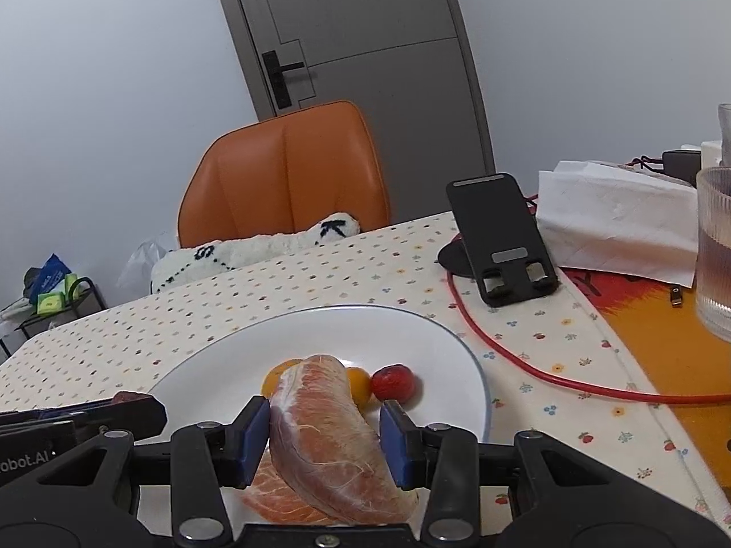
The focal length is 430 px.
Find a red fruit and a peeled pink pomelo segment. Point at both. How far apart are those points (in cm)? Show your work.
Red fruit: pixel (395, 382), depth ≈ 22.2 cm
Peeled pink pomelo segment: pixel (325, 451), depth ≈ 11.1 cm
Gap in the image plane ≈ 3.6 cm
Depth gap = 22.2 - 11.1 = 11.1 cm
Distance = sqrt(gap in the image plane^2 + depth gap^2) = sqrt(3.6^2 + 11.1^2) = 11.7 cm
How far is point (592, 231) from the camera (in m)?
0.27
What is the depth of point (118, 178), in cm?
160.8
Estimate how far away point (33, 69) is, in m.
1.33
